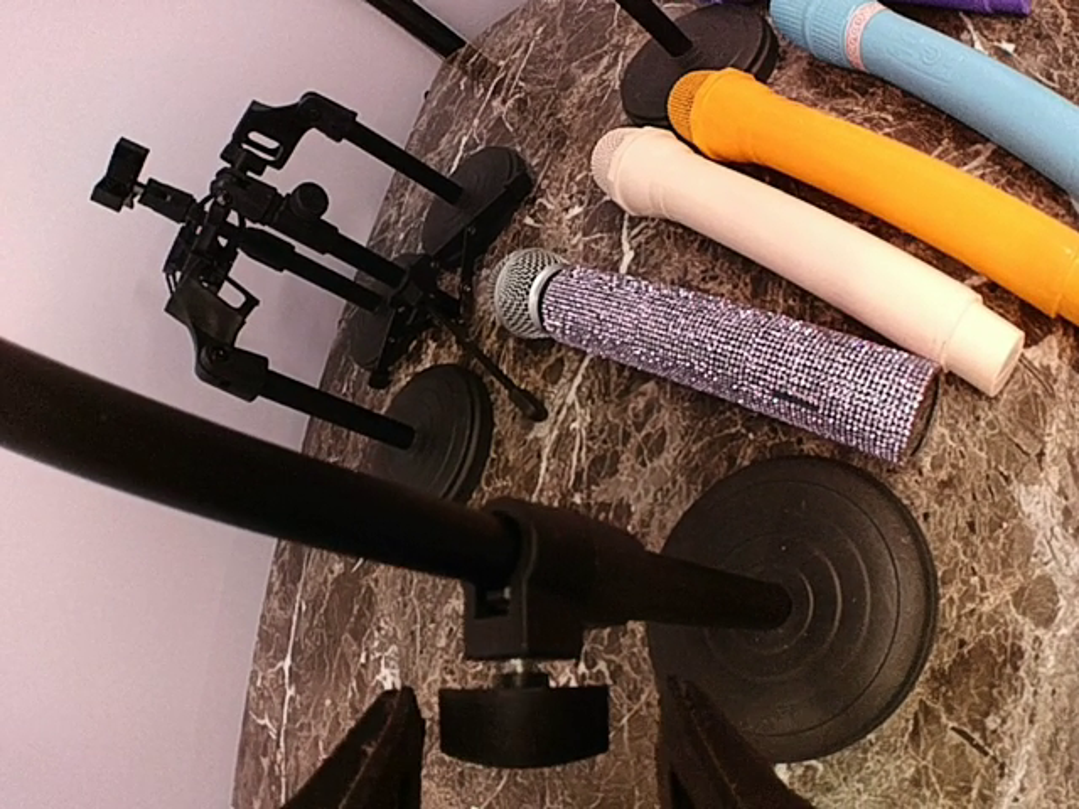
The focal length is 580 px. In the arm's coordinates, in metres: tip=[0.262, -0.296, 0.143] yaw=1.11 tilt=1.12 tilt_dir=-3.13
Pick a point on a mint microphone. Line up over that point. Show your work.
Mint microphone: pixel (860, 34)
Where the gripper would land: (539, 713)
Gap right in the picture ~ 0.125 m
Gap up in the picture ~ 0.247 m
Picture right, in the arm's axes = (cos(yaw), sin(yaw)) = (cos(1.11), sin(1.11)) = (0.445, 0.896)
Picture up, in the arm's axes = (-sin(yaw), cos(yaw)) = (-0.896, 0.445)
Move = gap right * picture right + gap up * picture up = 0.125 * (0.445, 0.896) + 0.247 * (-0.896, 0.445) = (-0.166, 0.222) m
Target = tip + move = (0.262, -0.296) + (-0.166, 0.222) = (0.096, -0.074) m
Length of the move = sqrt((-0.166)**2 + 0.222**2) = 0.277 m
Lined up already (within 0.02 m)? 0.277 >= 0.02, so no
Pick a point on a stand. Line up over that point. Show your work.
Stand: pixel (717, 37)
Where the gripper would land: (539, 713)
Gap right in the picture ~ 0.060 m
Gap up in the picture ~ 0.335 m
Picture right, in the arm's axes = (cos(yaw), sin(yaw)) = (cos(1.11), sin(1.11)) = (0.445, 0.896)
Picture up, in the arm's axes = (-sin(yaw), cos(yaw)) = (-0.896, 0.445)
Move = gap right * picture right + gap up * picture up = 0.060 * (0.445, 0.896) + 0.335 * (-0.896, 0.445) = (-0.273, 0.203) m
Target = tip + move = (0.262, -0.296) + (-0.273, 0.203) = (-0.011, -0.093) m
Length of the move = sqrt((-0.273)**2 + 0.203**2) = 0.340 m
Lined up already (within 0.02 m)? 0.340 >= 0.02, so no
